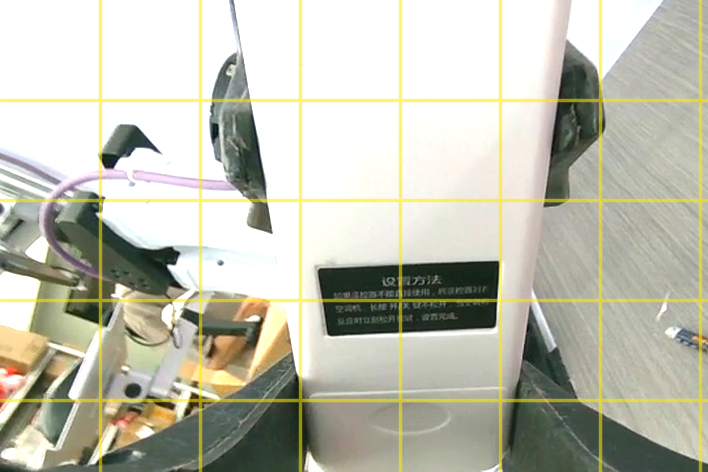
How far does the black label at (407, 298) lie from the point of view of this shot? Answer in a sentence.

The z-distance from the camera to the black label at (407, 298) is 102 millimeters.

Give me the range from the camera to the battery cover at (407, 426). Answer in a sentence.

The distance from the camera to the battery cover at (407, 426) comes out to 121 millimeters.

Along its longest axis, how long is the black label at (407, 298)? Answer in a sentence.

The overall length of the black label at (407, 298) works out to 35 millimeters.

